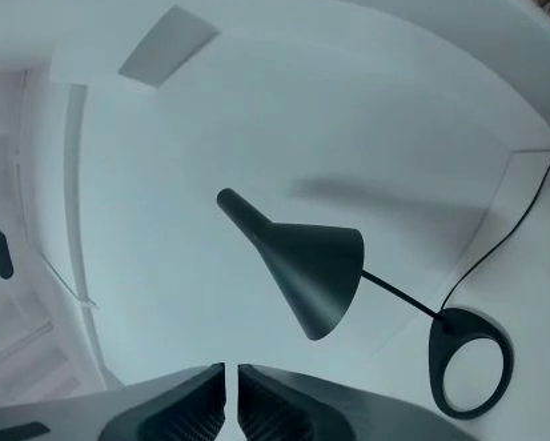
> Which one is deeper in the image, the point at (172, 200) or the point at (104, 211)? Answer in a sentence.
The point at (104, 211) sits farther back.
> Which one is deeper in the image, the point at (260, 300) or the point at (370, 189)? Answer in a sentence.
The point at (260, 300) sits farther back.
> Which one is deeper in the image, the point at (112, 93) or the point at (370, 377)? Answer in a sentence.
The point at (112, 93) sits farther back.
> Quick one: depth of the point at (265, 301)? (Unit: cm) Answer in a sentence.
It's about 50.3 cm away.
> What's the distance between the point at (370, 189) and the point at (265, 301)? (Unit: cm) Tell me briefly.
Best guess: 35.8 cm.
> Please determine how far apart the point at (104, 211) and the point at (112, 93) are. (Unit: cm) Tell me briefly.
About 44.5 cm, straight-line.
